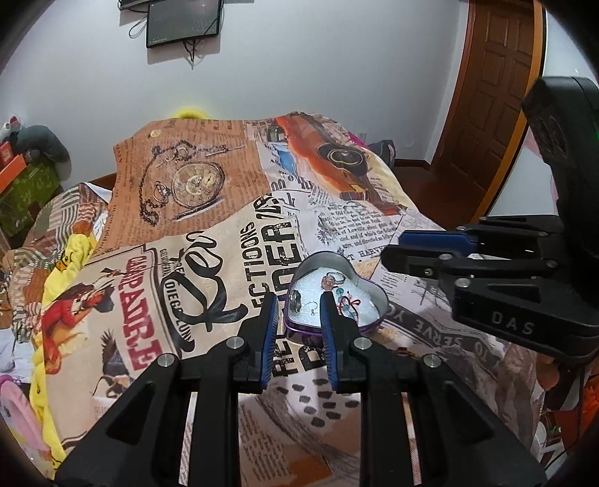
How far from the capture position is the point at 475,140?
1.321m

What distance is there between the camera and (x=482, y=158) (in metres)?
1.305

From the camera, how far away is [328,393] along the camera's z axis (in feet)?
0.515

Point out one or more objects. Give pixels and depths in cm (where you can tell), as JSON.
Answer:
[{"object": "purple heart-shaped tin", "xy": [369, 290], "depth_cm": 21.6}, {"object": "wooden door", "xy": [490, 97]}, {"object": "dark ring", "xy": [295, 299]}, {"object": "newspaper-print bedspread", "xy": [210, 232], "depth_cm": 32.4}, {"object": "monitor", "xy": [184, 20]}, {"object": "beaded charm", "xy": [331, 280], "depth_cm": 22.8}]

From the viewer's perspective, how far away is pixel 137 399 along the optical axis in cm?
4.5

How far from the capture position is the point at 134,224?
39.6 centimetres

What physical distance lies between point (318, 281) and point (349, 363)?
161 millimetres

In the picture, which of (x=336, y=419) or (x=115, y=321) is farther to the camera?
(x=115, y=321)

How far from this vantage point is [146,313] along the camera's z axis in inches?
7.64

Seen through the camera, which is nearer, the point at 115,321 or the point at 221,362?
the point at 221,362

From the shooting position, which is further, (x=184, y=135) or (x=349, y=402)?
(x=184, y=135)

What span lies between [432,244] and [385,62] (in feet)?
5.460

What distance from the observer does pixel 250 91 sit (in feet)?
3.593

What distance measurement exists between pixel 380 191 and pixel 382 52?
1285 millimetres

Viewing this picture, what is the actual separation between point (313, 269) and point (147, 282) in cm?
19.3

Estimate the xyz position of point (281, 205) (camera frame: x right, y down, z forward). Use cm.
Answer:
(-3.0, -5.7, 36.1)

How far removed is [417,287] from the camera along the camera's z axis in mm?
247

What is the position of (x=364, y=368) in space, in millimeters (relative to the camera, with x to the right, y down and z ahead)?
(22, 43, 67)
